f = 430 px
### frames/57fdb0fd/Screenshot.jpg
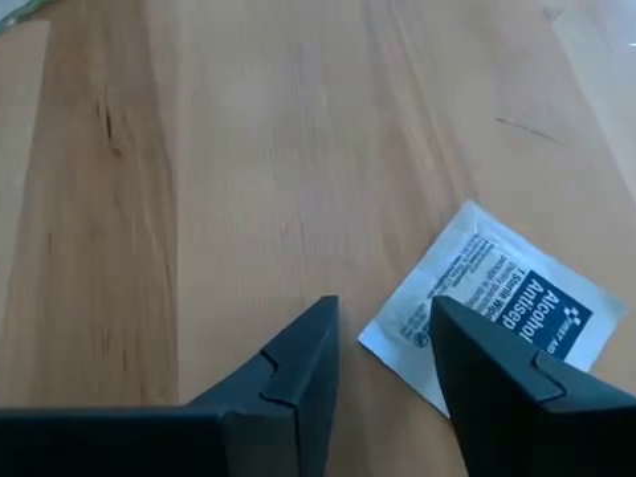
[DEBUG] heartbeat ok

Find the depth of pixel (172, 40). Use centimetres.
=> 14.3cm
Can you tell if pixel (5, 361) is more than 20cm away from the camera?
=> nope
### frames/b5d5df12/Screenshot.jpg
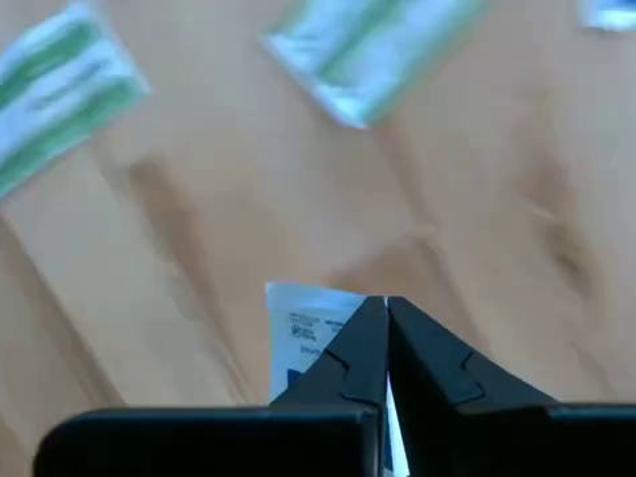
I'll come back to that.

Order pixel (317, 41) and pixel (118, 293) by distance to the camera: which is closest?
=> pixel (317, 41)
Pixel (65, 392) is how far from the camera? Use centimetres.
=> 17.7cm
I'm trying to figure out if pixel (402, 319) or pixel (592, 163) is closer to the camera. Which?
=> pixel (402, 319)
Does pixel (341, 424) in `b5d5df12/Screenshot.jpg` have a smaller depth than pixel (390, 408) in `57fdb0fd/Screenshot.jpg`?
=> yep
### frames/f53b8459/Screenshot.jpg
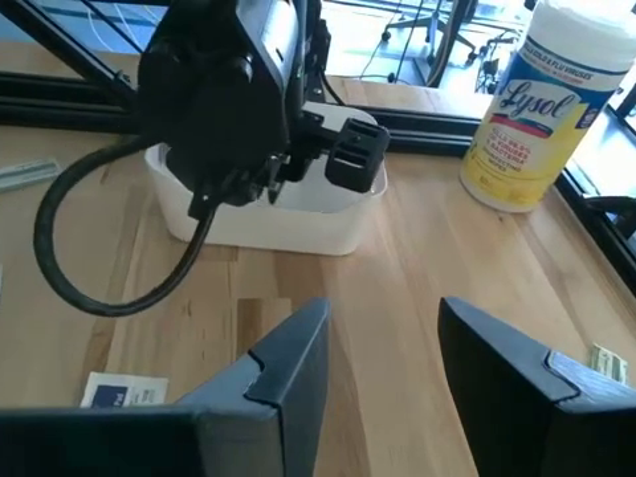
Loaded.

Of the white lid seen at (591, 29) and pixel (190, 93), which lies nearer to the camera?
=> pixel (190, 93)
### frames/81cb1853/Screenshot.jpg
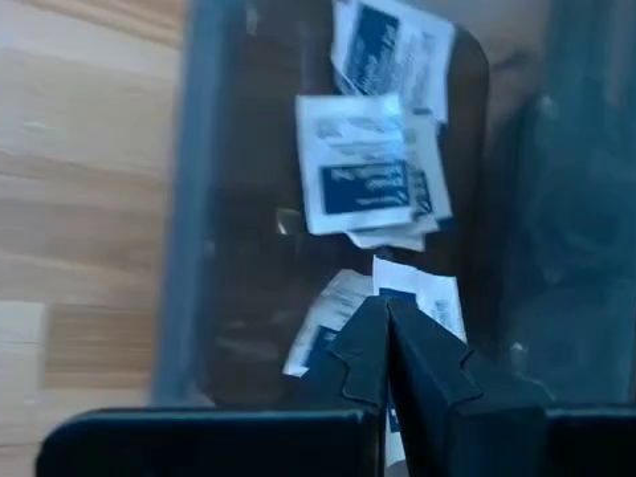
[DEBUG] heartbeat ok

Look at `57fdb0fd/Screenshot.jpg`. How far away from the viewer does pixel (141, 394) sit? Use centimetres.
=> 10.3cm
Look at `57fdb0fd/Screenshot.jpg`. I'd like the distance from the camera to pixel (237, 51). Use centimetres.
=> 14.1cm
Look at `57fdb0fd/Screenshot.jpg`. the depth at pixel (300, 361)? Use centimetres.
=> 7.1cm
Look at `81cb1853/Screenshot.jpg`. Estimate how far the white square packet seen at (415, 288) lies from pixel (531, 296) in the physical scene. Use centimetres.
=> 5.3cm
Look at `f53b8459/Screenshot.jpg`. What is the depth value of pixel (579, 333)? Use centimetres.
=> 38.6cm
